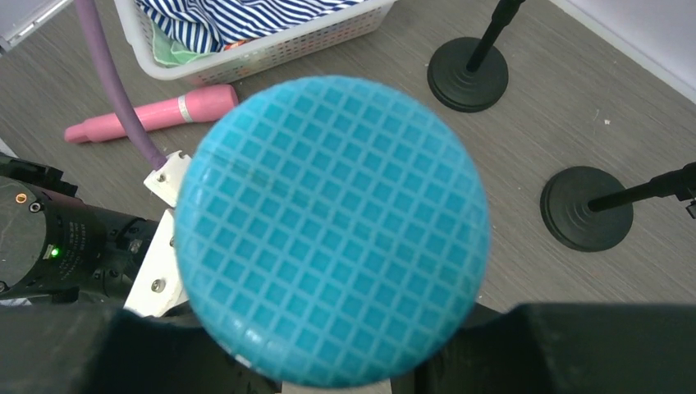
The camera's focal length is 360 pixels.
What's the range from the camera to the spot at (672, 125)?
The spot at (672, 125) sits 0.482 metres from the camera.
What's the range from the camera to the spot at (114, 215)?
The spot at (114, 215) sits 0.232 metres from the camera.
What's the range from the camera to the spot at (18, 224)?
The spot at (18, 224) sits 0.154 metres from the camera.
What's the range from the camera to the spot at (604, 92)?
The spot at (604, 92) sits 0.494 metres from the camera.
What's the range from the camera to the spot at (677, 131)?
The spot at (677, 131) sits 0.480 metres from the camera.
